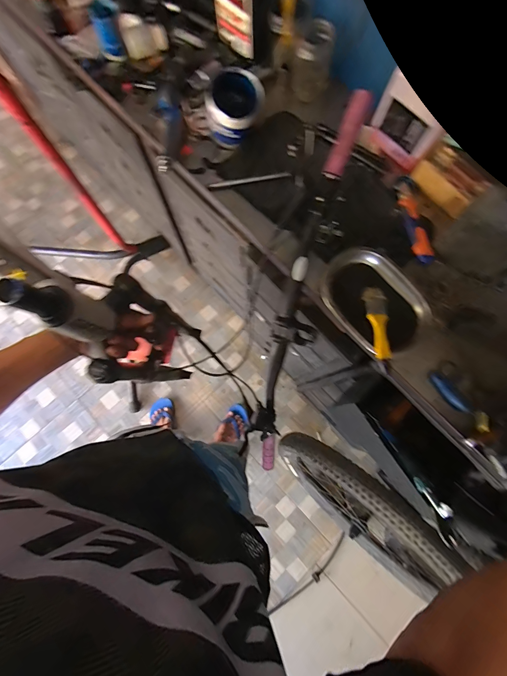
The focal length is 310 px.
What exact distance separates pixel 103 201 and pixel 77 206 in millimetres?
132

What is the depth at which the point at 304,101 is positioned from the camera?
0.694 m

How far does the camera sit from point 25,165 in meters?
1.567

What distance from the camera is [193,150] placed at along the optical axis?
2.205 feet

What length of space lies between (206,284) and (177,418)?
0.632 metres

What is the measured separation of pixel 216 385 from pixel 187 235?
25.59 inches

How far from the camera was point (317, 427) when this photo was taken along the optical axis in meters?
1.394

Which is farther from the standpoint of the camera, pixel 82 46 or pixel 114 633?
pixel 82 46

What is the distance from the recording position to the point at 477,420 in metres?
0.547

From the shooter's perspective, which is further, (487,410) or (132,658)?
(487,410)

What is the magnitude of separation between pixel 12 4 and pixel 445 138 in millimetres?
1069

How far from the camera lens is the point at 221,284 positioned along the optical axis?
1328 millimetres

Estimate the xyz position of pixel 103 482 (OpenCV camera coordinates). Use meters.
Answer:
(-0.164, 0.157, 0.336)

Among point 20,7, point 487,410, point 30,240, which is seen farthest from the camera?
point 30,240

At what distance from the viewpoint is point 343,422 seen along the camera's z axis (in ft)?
4.216

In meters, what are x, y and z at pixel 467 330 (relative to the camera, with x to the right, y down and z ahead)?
(0.402, -0.013, 0.583)

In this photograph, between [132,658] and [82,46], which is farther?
[82,46]

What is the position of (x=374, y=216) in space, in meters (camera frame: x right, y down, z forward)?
(0.247, -0.247, 0.631)

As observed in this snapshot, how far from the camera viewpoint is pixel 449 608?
31.7 cm

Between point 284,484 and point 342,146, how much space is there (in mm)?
1219

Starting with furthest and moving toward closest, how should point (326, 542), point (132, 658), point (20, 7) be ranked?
point (326, 542) > point (20, 7) > point (132, 658)

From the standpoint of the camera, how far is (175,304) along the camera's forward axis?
58.83 inches

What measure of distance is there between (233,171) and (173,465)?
0.601 metres
